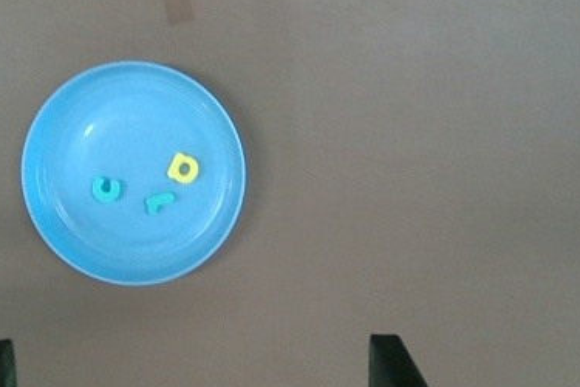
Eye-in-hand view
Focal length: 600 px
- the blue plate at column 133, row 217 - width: 197mm
